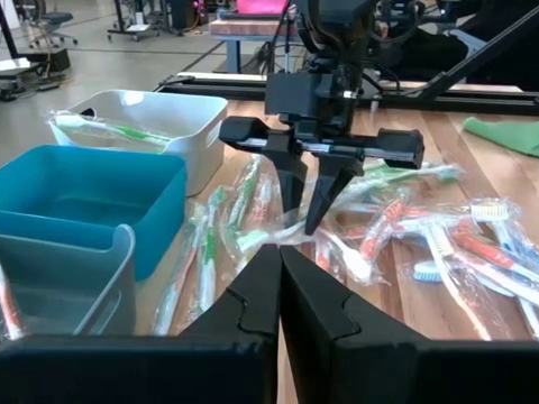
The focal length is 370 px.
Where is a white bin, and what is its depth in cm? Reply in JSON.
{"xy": [184, 117], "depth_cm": 51.9}
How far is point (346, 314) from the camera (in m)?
0.07
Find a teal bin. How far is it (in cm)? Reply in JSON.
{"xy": [67, 192], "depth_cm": 43.8}
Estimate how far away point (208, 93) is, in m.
0.75
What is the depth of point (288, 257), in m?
0.09
